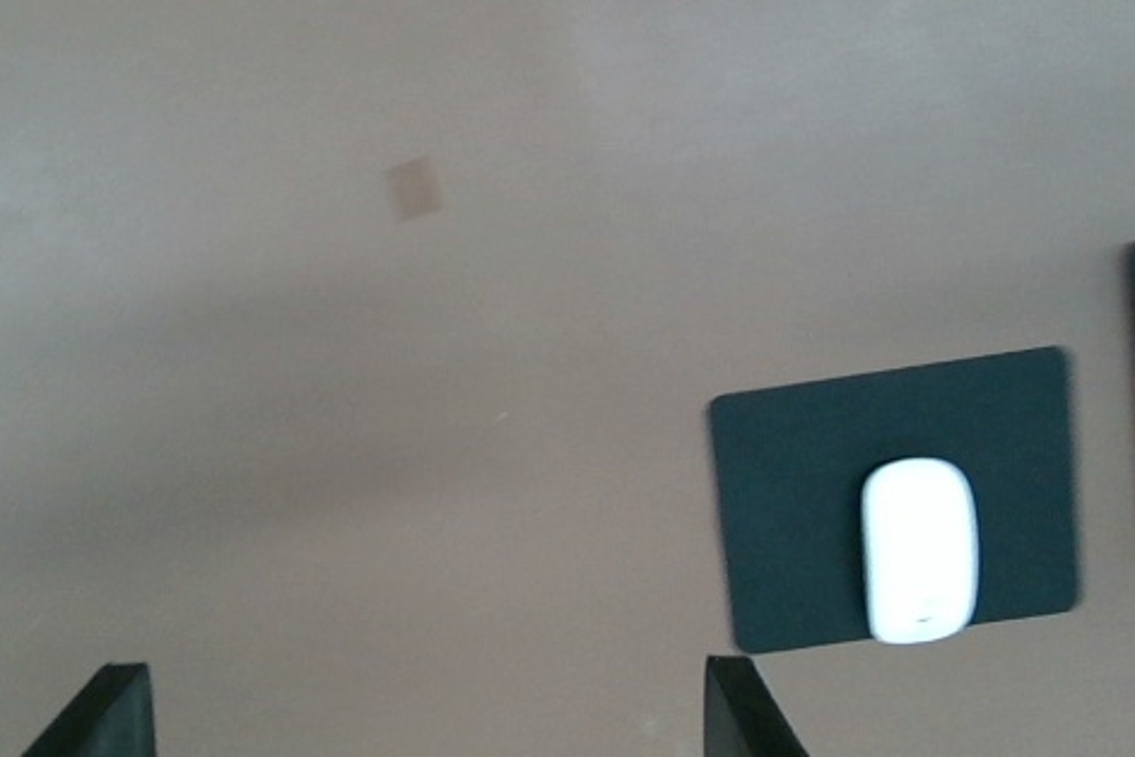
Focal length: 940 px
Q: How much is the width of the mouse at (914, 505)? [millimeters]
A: 64 millimeters
